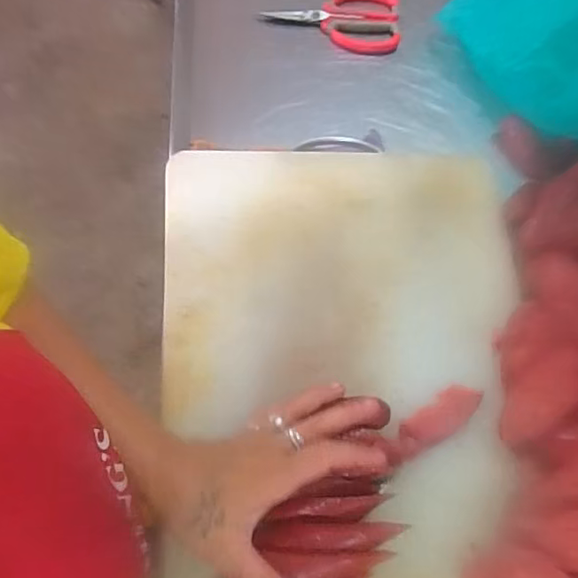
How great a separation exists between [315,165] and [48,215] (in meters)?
1.174

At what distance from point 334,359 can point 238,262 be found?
0.111 m

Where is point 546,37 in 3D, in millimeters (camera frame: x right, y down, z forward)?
(233, -225, 525)

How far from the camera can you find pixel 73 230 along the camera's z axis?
145.6 centimetres

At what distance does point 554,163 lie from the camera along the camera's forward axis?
0.532 m

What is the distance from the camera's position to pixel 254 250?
1.505ft

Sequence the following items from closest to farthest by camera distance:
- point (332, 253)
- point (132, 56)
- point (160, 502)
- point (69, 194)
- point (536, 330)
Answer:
1. point (160, 502)
2. point (536, 330)
3. point (332, 253)
4. point (69, 194)
5. point (132, 56)

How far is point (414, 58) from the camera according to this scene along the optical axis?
59.6cm

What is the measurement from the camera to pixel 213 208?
469 mm

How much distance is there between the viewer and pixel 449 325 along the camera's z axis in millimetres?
443

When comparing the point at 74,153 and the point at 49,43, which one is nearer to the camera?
the point at 74,153

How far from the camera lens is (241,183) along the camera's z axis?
1.595 ft

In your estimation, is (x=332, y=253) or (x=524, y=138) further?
(x=524, y=138)

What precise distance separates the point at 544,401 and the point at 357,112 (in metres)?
0.329

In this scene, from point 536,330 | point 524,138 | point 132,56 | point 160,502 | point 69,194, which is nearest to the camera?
point 160,502

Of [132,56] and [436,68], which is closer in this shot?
[436,68]

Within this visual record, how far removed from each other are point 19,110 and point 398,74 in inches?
55.97

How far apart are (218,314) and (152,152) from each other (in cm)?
125.1

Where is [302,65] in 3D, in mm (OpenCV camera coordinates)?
(14, -230, 595)

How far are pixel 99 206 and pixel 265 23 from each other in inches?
39.85

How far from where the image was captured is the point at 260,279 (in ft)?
1.474

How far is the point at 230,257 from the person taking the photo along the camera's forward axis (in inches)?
17.87

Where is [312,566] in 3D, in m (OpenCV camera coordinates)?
(0.014, 0.169, 0.319)
